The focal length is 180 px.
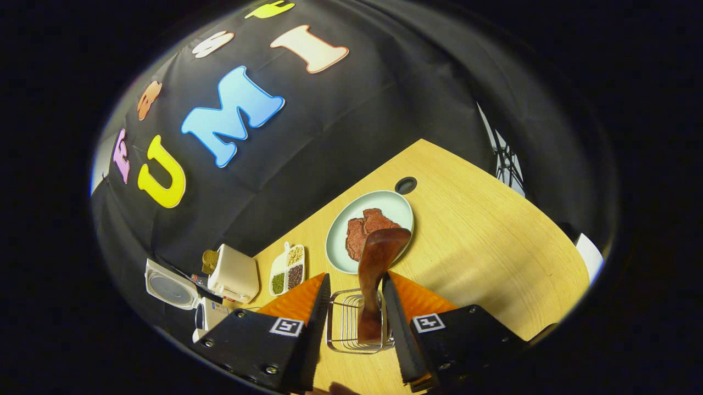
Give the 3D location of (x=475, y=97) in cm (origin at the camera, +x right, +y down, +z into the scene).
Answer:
(38.3, -36.6, 34.7)

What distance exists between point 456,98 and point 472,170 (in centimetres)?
32.8

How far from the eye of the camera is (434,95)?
401 mm

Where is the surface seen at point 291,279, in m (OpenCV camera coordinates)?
(-0.150, 0.220, 0.380)

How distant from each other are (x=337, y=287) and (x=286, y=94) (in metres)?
0.600

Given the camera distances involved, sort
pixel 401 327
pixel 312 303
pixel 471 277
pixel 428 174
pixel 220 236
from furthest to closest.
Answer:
pixel 220 236 → pixel 428 174 → pixel 471 277 → pixel 312 303 → pixel 401 327

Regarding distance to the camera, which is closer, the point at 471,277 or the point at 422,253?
the point at 471,277

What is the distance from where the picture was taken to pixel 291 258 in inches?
17.18

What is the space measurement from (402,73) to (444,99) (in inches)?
6.19

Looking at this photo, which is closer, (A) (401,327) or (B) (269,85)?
(A) (401,327)

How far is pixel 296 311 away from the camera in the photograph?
0.080 meters

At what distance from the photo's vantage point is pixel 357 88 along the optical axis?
1.429 feet

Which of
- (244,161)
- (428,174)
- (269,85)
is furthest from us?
(244,161)

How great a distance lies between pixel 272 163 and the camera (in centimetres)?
52.3

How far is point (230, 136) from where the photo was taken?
440mm

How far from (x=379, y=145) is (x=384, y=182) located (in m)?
0.207

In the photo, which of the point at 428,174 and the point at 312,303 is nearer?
the point at 312,303

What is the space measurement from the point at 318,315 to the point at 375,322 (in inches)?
3.07

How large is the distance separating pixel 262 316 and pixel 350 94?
1.919 feet

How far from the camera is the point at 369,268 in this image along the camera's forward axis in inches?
4.14

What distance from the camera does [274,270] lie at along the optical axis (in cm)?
45.3

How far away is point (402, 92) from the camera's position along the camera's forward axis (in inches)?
17.57

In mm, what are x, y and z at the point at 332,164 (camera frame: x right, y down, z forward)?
(-67, -139, 565)
